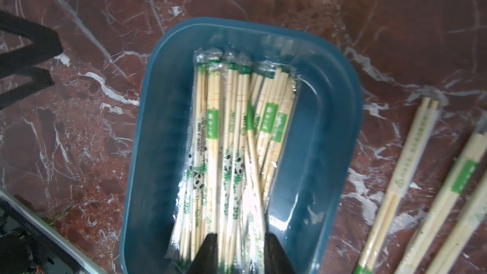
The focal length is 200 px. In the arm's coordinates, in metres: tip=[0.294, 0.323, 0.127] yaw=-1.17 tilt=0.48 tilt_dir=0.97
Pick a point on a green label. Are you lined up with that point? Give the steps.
Green label: at (468, 167)
Going straight down, the gripper lands at: (269, 174)
Error right in the image ≈ 0.159 m
Error up in the image ≈ 0.019 m
Image right, in the arm's axes = (cos(yaw), sin(yaw)) = (cos(-1.17), sin(-1.17)) = (0.390, -0.921)
Image up, in the arm's axes = (-sin(yaw), cos(yaw)) = (0.921, 0.390)
Move = error right · image right + error up · image up = 0.159 · (0.390, -0.921) + 0.019 · (0.921, 0.390) = (0.080, -0.139) m
New position = tip + move = (0.294, 0.323) + (0.080, -0.139) = (0.374, 0.184) m
Distance to move = √(0.080² + (-0.139)²) = 0.160 m
Lined up (within 0.02 m)? 0.160 ≥ 0.02, so no
